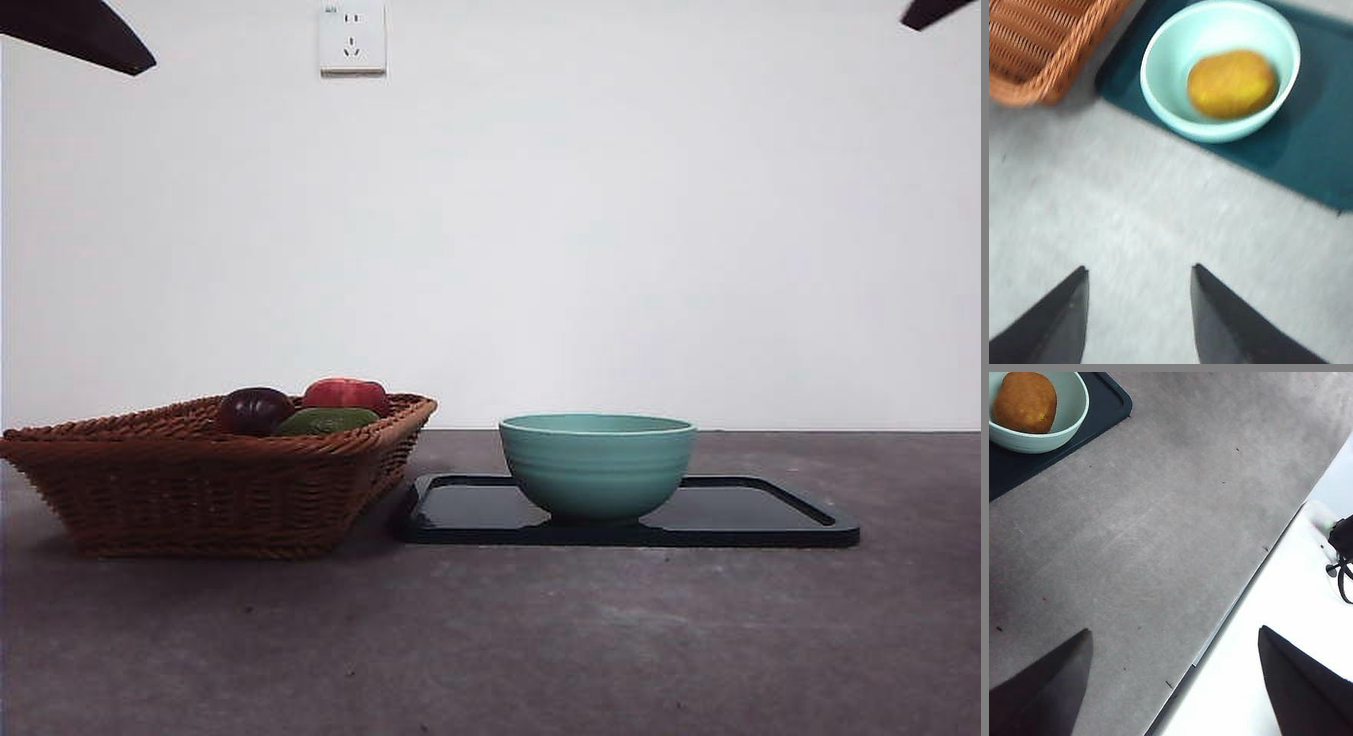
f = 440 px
the brown-orange fruit at x=1232, y=84 camera depth: 34.9 centimeters
the spot at x=1233, y=166 camera depth: 37.6 centimeters
the spot at x=1012, y=307 camera depth: 36.3 centimeters
the woven wicker basket at x=1028, y=24 camera depth: 45.5 centimeters
